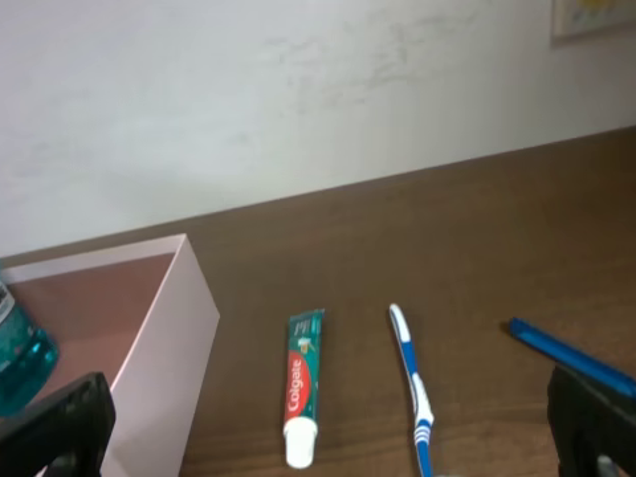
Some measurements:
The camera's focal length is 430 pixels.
The distance separating the toothpaste tube located at (305,323) from the fingertips is 26.7 centimeters.
From the fingertips, the distance to the blue-white toothbrush located at (423,415) comes to 19.3 centimeters.
